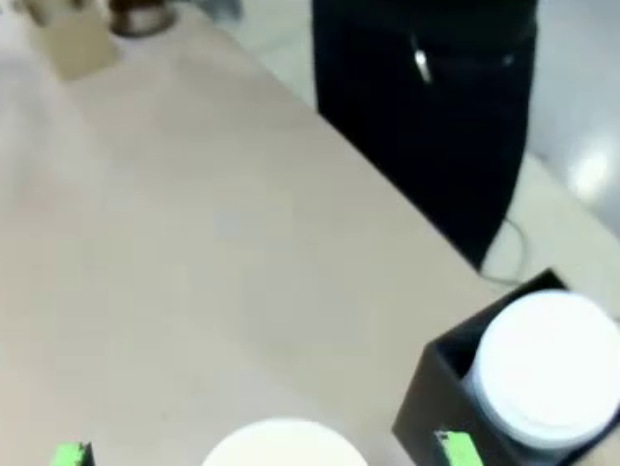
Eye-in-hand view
Prompt: Quick sanity check: the surface at x=133, y=128 more than 100 cm out from the camera? Reply YES or NO.
Response: NO

Prompt: Is it the surface at x=501, y=17 or the surface at x=38, y=392 that's closer to the camera?
Response: the surface at x=38, y=392

Prompt: How far is the surface at x=146, y=445 located from the surface at x=168, y=450? Round it.
Response: 2 cm

Prompt: Depth estimate for the surface at x=48, y=342, please. Round it.
Response: 49 cm

